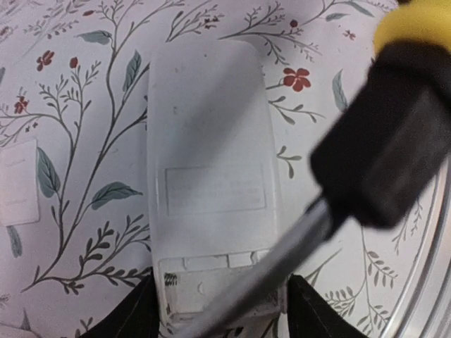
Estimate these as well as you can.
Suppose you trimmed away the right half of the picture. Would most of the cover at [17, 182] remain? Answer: yes
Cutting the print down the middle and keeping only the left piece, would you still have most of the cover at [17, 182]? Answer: yes
